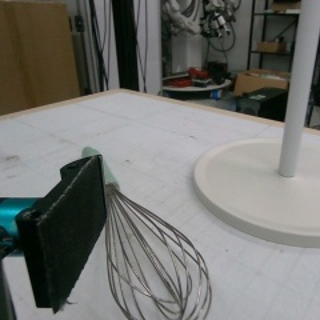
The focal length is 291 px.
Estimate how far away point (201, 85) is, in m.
2.908
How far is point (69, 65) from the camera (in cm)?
196.0
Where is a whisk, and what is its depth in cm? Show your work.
Position in the image: (151, 256)
Endpoints: (106, 243), (191, 243)
Span in the image = 191 - 106 = 85 px
Actual span: about 7.0 cm
Depth = focal length * actual span / span in the image = 291 * 7.0 / 85 = 24.0 cm
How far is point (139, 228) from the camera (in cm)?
25.9
